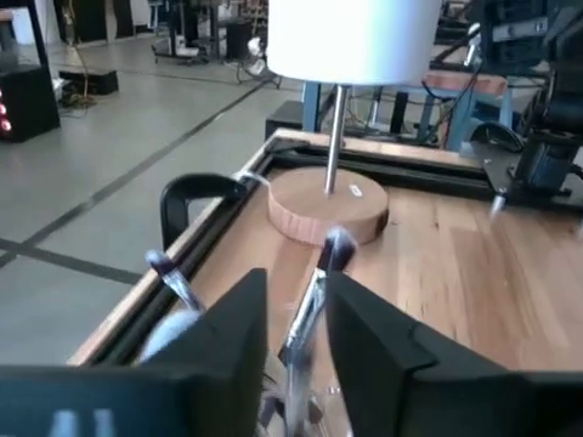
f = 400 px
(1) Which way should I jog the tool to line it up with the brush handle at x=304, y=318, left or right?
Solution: right
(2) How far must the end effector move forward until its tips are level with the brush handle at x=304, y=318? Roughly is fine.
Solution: about 9cm
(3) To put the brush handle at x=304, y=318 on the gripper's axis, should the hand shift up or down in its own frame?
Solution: down
